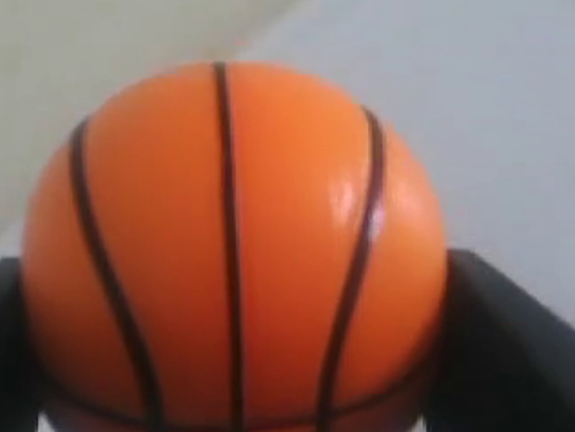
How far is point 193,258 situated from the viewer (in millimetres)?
100

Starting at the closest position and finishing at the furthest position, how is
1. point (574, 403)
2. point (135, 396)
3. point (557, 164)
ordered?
point (574, 403) → point (135, 396) → point (557, 164)

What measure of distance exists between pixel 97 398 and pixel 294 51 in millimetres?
215

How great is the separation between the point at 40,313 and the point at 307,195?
3.4 cm

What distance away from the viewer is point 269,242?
10.1 centimetres

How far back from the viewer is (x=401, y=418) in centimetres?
11.4

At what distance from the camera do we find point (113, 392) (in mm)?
104

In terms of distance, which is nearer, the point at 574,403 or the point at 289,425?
the point at 574,403

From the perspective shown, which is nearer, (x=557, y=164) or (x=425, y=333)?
(x=425, y=333)

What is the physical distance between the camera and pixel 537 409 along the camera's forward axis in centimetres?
9.0

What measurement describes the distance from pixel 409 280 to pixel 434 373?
0.052ft

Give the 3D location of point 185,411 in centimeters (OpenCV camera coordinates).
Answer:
(-1.2, 2.2, 10.3)

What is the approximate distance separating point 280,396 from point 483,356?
23 millimetres

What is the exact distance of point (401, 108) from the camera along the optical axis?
0.298 meters

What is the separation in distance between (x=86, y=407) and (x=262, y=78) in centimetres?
4.5

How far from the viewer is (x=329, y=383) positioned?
0.344 feet

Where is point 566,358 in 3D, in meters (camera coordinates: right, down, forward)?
(0.027, 0.014, 0.092)

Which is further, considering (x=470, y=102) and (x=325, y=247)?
(x=470, y=102)

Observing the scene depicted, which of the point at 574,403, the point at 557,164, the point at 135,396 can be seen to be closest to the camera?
the point at 574,403

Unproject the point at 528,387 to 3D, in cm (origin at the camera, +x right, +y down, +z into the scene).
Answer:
(2.4, 1.7, 9.2)

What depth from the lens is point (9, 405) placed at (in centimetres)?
10.7

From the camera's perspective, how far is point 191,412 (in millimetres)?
103
